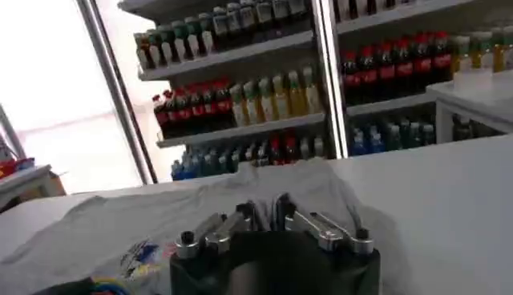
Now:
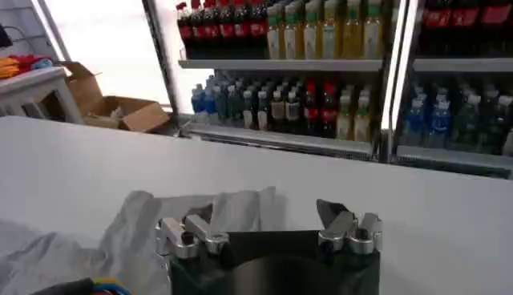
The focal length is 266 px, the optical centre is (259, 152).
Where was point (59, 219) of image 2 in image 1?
[140, 233]
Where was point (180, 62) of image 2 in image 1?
[158, 143]
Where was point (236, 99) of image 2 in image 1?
[212, 165]
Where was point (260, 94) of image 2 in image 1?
[233, 157]
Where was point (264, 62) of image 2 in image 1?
[233, 131]
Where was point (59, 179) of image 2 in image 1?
[120, 217]
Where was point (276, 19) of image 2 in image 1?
[237, 96]
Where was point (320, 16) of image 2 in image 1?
[271, 89]
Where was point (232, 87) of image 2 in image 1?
[208, 156]
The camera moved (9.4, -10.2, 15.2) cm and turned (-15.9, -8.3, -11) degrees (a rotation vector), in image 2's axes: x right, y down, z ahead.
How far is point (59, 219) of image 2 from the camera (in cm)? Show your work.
Match in image 1: (140, 233)
Lens distortion: small
Without the rotation = (140, 233) rotated by (15.9, 8.3, 11) degrees = (181, 137)
Shift in x = 181 − 59 = 122 px
Pixels from centre = 181 − 259 = -78 px
Depth = (focal length × move right − pixels from centre × move ahead) ÷ shift = (266 × 9.4 − (-78) × 15.2) ÷ 122 = (2500.4 − (-1185.6)) ÷ 122 = 3686 ÷ 122 = 30.2 cm
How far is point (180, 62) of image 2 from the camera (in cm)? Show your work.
Match in image 1: (158, 143)
Lens distortion: small
Without the rotation = (158, 143) rotated by (15.9, 8.3, 11) degrees = (206, 53)
Shift in x = 206 − 180 = 26 px
Pixels from centre = 206 − 259 = -53 px
Depth = (focal length × move right − pixels from centre × move ahead) ÷ shift = (266 × 9.4 − (-53) × 15.2) ÷ 26 = (2500.4 − (-805.6)) ÷ 26 = 3306 ÷ 26 = 127.2 cm
